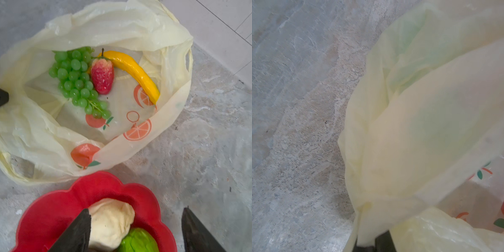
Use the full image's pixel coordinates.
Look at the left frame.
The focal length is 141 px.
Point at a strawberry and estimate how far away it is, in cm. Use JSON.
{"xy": [102, 75], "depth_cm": 30.3}
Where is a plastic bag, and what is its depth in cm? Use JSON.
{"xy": [38, 134], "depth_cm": 21.3}
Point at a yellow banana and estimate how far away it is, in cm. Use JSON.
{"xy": [136, 69], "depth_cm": 33.9}
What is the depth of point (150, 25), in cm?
22.2
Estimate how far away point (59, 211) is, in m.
0.23
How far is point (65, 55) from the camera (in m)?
0.27
